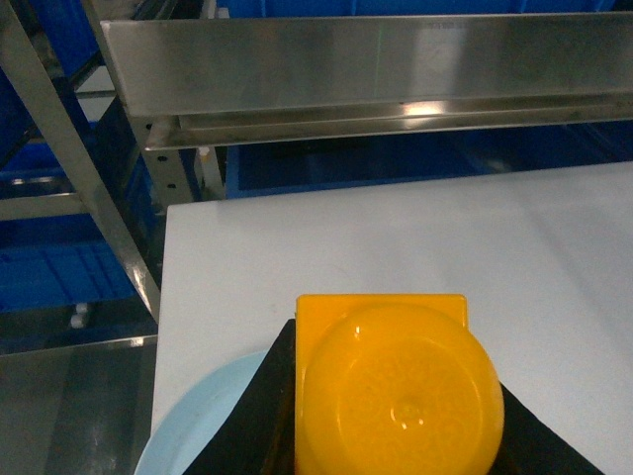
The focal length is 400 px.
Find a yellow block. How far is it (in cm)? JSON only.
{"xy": [392, 381], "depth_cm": 6.3}
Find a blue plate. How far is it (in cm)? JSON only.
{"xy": [192, 436], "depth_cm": 27.0}
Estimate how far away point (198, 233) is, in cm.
38.8
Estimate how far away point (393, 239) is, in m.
0.39
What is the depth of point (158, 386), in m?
0.29
